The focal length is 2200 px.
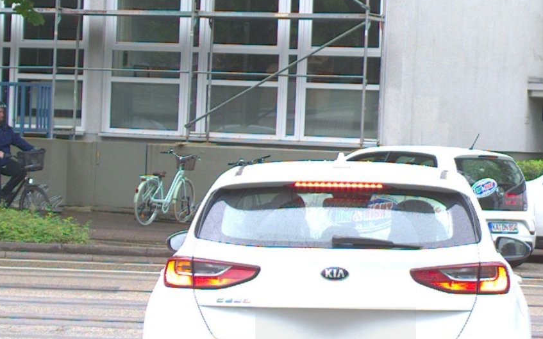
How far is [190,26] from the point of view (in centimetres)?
3986

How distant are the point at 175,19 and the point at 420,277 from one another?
29998 mm

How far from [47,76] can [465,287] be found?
96.6 feet

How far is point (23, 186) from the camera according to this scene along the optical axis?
30247 mm

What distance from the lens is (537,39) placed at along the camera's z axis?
1596 inches

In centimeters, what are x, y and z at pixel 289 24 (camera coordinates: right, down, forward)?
(36, -287, 4370)

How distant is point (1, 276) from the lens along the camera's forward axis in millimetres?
21373

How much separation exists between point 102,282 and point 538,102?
2097 cm

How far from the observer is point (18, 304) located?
60.5 ft

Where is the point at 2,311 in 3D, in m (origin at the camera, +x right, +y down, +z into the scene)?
(-2.17, 1.14, 17.83)

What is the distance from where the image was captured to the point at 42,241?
85.0 feet

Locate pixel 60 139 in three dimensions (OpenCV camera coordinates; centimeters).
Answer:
(-348, -50, 3633)

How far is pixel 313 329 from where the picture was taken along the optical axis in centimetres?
970

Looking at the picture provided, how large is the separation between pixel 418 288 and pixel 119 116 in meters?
28.3

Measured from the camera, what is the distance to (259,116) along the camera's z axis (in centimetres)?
3708

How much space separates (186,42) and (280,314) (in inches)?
1093

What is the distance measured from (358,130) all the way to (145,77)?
4003 mm

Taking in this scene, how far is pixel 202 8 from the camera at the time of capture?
122ft
